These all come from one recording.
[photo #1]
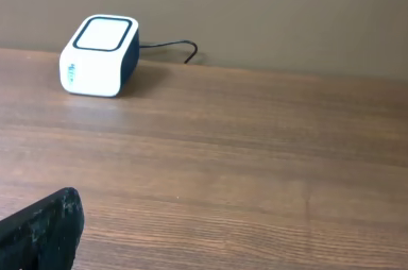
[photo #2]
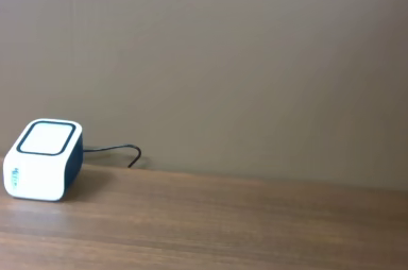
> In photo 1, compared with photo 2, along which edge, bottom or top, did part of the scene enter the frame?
bottom
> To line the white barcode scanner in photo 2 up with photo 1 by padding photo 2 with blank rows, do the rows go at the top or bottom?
bottom
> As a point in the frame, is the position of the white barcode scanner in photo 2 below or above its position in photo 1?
below
